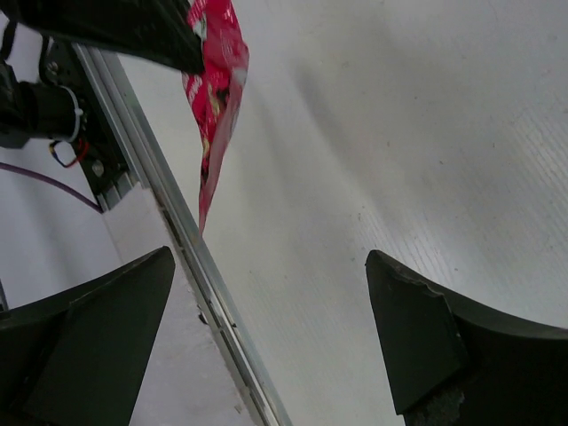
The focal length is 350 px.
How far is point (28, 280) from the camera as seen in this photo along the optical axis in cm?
60.1

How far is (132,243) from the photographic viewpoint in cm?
41.7

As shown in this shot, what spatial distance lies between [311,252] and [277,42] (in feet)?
0.566

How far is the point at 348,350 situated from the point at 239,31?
0.786ft

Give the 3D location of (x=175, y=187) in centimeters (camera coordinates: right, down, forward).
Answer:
(-11.6, -3.3, 36.9)

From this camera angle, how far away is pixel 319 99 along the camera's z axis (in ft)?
0.873

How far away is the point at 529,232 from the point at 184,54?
0.706 feet

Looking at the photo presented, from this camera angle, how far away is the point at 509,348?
5.6 cm

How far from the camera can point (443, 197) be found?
22.8 centimetres

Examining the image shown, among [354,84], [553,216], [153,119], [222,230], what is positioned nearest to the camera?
[553,216]

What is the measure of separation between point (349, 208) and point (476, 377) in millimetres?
203

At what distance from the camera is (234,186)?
321mm

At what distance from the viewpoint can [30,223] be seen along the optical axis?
57.2 centimetres

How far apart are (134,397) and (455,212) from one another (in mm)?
206

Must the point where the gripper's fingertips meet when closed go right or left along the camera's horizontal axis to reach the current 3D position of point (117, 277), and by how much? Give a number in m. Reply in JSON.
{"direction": "left", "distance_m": 0.045}

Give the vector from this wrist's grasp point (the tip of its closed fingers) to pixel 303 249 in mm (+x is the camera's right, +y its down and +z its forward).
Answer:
(23, 10, 141)

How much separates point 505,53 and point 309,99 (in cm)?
13.0

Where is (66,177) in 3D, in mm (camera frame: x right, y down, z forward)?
(-308, -57, 487)

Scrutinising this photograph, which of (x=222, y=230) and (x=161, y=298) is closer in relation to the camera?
(x=161, y=298)

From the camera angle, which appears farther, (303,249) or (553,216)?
(303,249)

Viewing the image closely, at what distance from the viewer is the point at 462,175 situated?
0.723ft

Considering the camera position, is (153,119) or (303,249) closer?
(303,249)

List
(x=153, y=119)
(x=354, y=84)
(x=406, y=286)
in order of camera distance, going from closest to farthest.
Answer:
(x=406, y=286), (x=354, y=84), (x=153, y=119)

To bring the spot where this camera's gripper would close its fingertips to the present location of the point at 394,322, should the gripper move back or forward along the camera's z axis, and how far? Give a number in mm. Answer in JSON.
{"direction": "back", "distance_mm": 36}

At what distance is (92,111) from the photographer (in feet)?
1.356

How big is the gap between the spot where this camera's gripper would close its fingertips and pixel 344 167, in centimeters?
13.6

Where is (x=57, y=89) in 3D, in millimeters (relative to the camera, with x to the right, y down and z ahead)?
(-262, -149, 396)
